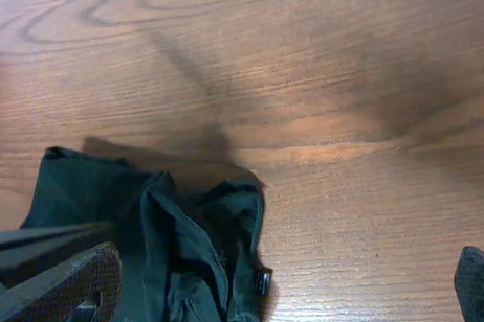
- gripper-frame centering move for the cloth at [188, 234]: left by 3.2in; down by 4.1in
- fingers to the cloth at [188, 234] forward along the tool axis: 5.7in
